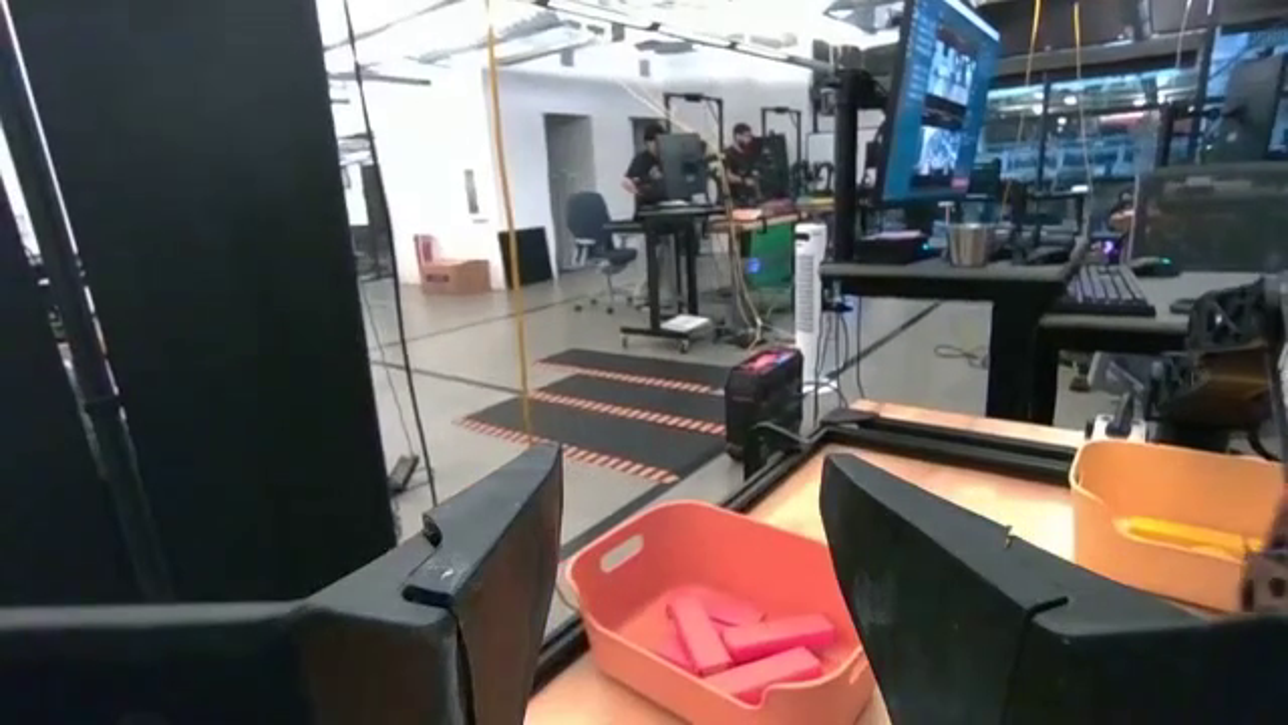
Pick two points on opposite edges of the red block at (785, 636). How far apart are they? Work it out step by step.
Physical size ≈ 7.7 cm
Endpoints: (726, 645), (833, 630)
Size in the image = √((833 − 726)² + (645 − 630)²) = 108 px
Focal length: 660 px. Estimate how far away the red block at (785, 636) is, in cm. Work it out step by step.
Distance = focal length × physical size / size in the image = 660 × 7.7 / 108 = 47.1 cm
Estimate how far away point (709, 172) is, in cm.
451.3
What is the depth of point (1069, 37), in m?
4.627
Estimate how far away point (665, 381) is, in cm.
391.2
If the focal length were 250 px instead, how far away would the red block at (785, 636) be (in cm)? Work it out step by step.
Distance = focal length × physical size / size in the image = 250 × 7.7 / 108 = 17.8 cm
